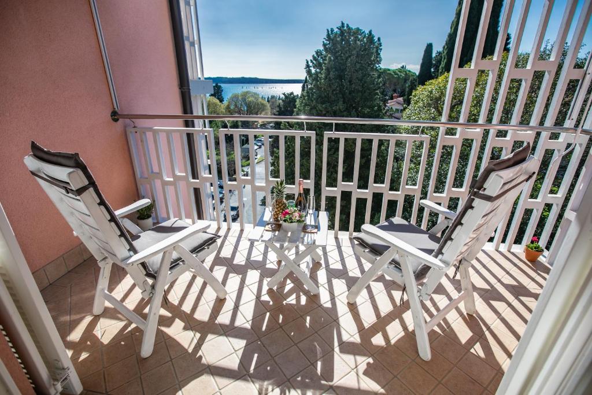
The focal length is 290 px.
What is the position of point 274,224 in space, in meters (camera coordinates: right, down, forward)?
(-0.16, 0.20, 2.10)

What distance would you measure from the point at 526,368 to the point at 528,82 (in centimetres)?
241

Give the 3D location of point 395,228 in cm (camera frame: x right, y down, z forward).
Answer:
(72, 22, 210)

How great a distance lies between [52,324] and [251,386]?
0.97m

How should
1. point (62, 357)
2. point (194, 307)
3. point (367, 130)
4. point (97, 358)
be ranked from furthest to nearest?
point (367, 130), point (194, 307), point (97, 358), point (62, 357)

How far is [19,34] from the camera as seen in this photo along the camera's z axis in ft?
6.40

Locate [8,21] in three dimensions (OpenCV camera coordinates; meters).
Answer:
(-1.86, -1.14, 1.88)

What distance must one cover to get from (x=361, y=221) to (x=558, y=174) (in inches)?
259

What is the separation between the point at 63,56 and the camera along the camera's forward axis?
224 centimetres

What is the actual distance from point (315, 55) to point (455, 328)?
11204 mm

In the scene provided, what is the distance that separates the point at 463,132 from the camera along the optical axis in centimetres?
246

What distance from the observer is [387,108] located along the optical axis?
488 inches

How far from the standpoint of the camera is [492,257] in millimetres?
2637

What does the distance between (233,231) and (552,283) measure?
2.63m

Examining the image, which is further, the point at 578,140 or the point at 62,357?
the point at 578,140

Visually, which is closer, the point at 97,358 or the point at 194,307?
the point at 97,358

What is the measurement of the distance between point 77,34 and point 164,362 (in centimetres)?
257

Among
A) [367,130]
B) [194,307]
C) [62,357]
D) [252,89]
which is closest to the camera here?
[62,357]

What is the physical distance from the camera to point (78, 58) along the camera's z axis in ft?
7.77

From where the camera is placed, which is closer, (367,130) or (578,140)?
(578,140)

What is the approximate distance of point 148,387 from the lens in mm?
1486

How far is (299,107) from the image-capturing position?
39.2 ft

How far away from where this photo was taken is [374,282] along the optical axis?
2.29 meters
